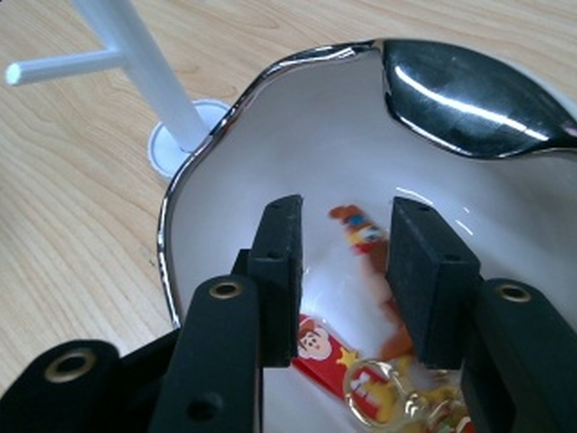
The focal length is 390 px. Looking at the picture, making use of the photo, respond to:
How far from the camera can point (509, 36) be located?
0.759 ft

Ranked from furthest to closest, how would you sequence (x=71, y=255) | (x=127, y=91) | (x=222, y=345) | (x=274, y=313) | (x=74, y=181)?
(x=127, y=91) → (x=74, y=181) → (x=71, y=255) → (x=274, y=313) → (x=222, y=345)

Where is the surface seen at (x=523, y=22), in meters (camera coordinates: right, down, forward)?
(0.147, -0.121, 0.234)

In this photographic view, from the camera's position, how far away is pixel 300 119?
128 mm

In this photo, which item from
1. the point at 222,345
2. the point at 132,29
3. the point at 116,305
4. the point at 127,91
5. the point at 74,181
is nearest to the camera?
the point at 222,345

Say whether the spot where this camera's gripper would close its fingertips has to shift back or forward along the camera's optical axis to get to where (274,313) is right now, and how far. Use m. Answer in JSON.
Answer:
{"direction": "back", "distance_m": 0.032}

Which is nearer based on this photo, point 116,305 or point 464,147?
point 464,147

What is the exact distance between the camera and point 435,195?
0.130m

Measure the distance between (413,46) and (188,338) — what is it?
79 mm

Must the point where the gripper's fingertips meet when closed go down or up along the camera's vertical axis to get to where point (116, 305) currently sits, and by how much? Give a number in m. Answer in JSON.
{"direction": "down", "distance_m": 0.042}

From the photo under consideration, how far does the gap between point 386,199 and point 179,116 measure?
0.405ft

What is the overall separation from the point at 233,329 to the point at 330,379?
9.2cm

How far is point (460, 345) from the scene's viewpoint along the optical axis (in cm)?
7.7

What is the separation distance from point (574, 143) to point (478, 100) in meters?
0.021

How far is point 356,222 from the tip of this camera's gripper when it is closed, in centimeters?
4.6

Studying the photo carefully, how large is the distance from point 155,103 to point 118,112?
0.338ft

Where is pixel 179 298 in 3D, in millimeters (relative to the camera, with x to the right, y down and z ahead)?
(-34, 26, 125)

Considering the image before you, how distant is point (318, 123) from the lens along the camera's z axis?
0.119 meters

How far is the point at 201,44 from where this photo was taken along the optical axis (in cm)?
29.4

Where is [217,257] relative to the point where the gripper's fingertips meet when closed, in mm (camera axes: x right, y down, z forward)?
(-40, 7, 24)

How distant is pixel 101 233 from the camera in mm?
240

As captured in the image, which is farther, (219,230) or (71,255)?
(71,255)

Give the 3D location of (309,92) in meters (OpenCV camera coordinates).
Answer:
(0.007, -0.039, 0.124)

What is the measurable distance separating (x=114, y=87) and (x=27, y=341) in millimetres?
179

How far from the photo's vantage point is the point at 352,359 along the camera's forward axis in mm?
142

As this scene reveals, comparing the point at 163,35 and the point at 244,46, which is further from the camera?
the point at 163,35

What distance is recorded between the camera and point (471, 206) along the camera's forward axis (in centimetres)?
11.5
